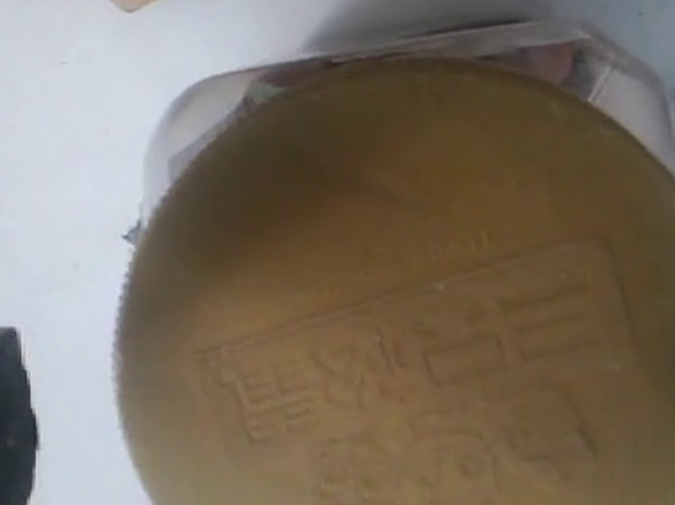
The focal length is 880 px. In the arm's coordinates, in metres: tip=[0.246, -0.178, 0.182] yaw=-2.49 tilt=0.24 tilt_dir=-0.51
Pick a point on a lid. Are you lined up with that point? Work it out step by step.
Lid: at (415, 338)
Spot straight below the gripper: (370, 388)
Error right in the image ≈ 0.006 m
Error up in the image ≈ 0.008 m
Image right, in the arm's axes = (cos(yaw), sin(yaw)) = (cos(-2.49), sin(-2.49)) = (-0.795, -0.606)
Image up, in the arm's axes = (-sin(yaw), cos(yaw)) = (0.606, -0.795)
Move = error right × image right + error up × image up = 0.006 × (-0.795, -0.606) + 0.008 × (0.606, -0.795) = (0.000, -0.010) m
Goal = tip + move = (0.246, -0.178) + (0.000, -0.010) = (0.246, -0.188) m
Distance to move = √(0.000² + (-0.010)²) = 0.010 m
Lined up (within 0.02 m)? 0.010 < 0.02, so yes
